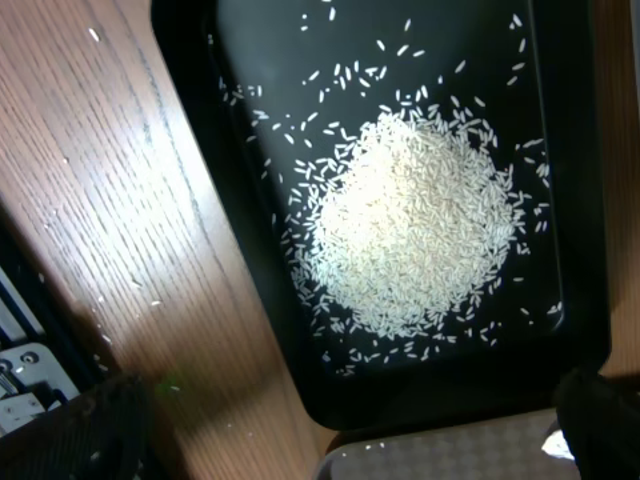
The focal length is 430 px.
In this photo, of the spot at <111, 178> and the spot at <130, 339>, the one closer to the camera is the spot at <111, 178>.
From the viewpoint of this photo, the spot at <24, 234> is 28.8 cm away.
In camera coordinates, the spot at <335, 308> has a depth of 28.7 cm.
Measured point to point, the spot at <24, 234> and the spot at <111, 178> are 7.4 cm apart.
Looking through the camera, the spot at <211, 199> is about 26.7 cm away.
